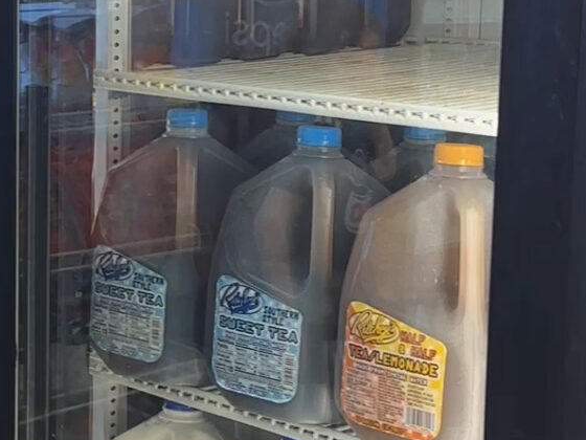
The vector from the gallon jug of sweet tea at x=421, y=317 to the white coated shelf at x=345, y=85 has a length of 0.22 metres.
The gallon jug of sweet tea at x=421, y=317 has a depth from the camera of 1.55 metres.
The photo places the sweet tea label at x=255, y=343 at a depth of 1.70 metres.
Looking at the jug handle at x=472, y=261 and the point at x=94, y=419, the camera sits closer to the jug handle at x=472, y=261.
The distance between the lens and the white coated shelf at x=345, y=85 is 1.65 metres.
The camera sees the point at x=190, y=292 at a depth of 1.80 metres.
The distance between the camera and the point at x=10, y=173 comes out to 1.80 metres.
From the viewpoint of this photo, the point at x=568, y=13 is 1.32 metres away.
